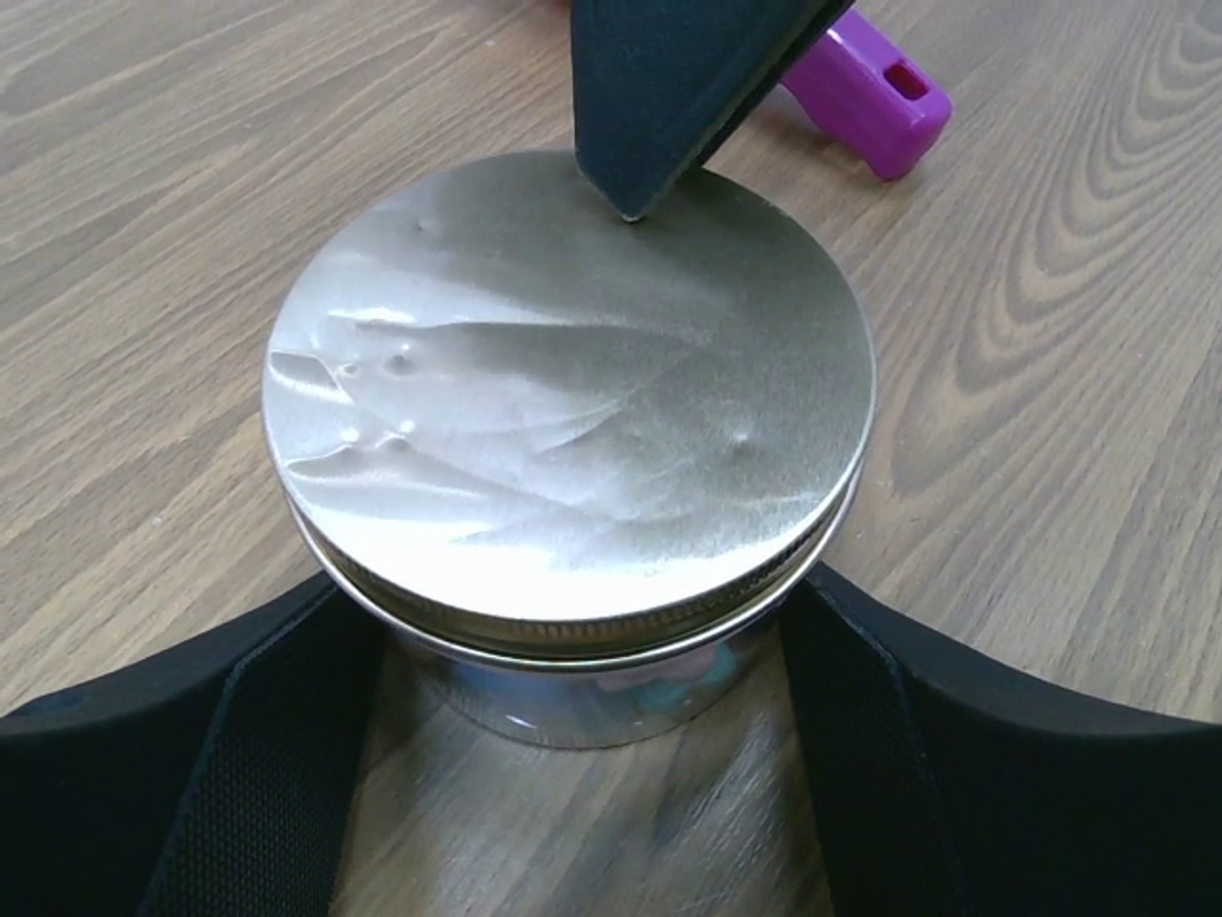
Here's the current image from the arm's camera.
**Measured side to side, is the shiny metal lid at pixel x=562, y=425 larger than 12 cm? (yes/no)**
No.

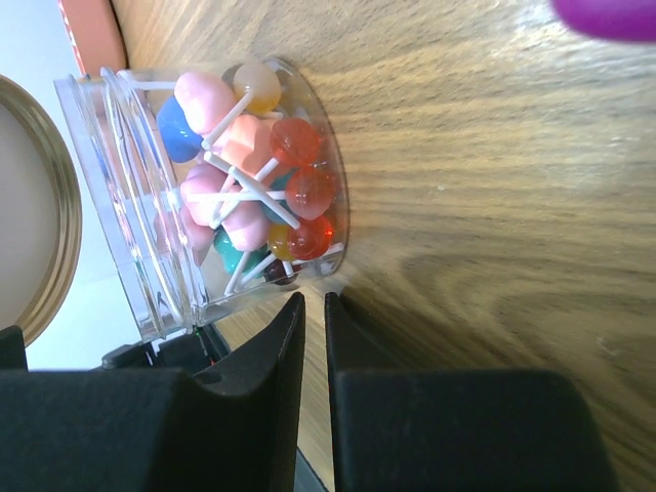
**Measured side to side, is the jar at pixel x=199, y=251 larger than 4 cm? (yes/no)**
Yes.

